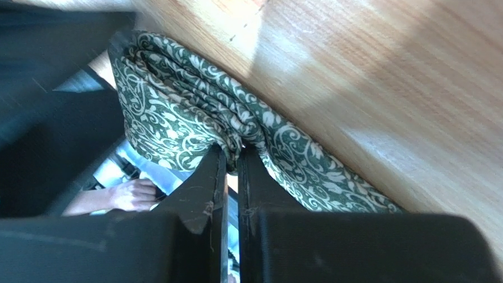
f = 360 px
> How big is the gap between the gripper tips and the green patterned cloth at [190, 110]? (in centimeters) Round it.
3 cm
